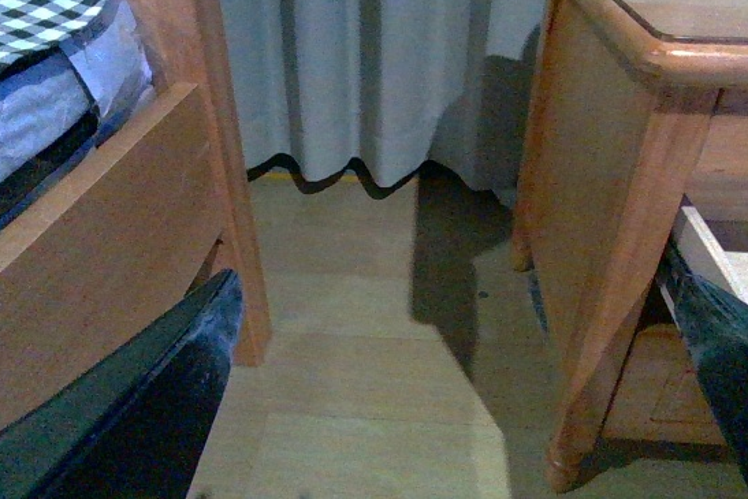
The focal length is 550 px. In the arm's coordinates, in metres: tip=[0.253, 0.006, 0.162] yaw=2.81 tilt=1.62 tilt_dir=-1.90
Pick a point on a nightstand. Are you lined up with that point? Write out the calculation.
Nightstand: at (614, 186)
Where the gripper would land if lowered vertically: below the image
Error right in the image ≈ 0.145 m
Error up in the image ≈ 0.265 m
Image right, in the arm's axes = (cos(yaw), sin(yaw)) = (cos(2.81), sin(2.81)) = (-0.946, 0.326)
Image up, in the arm's axes = (-sin(yaw), cos(yaw)) = (-0.326, -0.946)
Move = error right · image right + error up · image up = 0.145 · (-0.946, 0.326) + 0.265 · (-0.326, -0.946) = (-0.224, -0.203) m
Target = tip + move = (0.253, 0.006) + (-0.224, -0.203) = (0.029, -0.197) m
Length of the move = √((-0.224)² + (-0.203)²) = 0.302 m
Lined up (within 0.02 m)? 0.302 ≥ 0.02, so no
